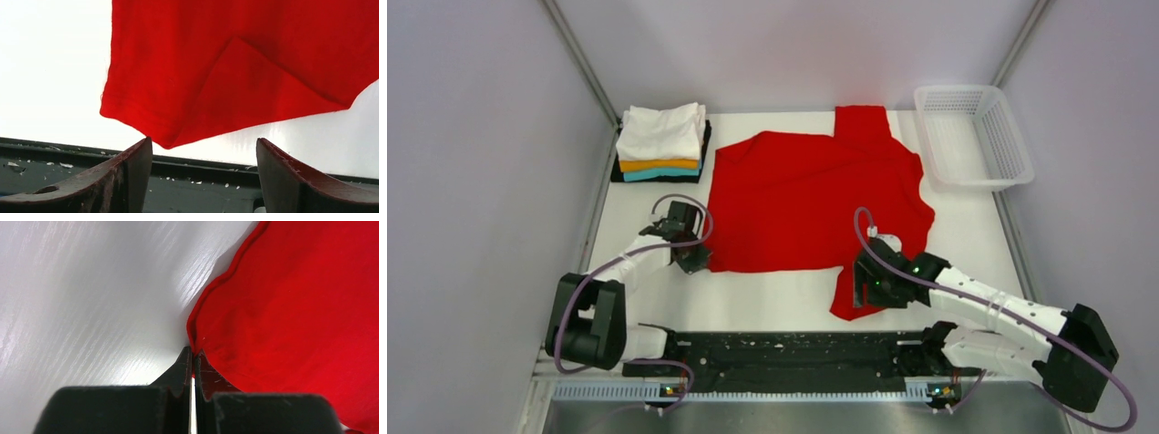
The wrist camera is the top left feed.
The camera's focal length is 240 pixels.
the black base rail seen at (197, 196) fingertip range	104 millimetres.
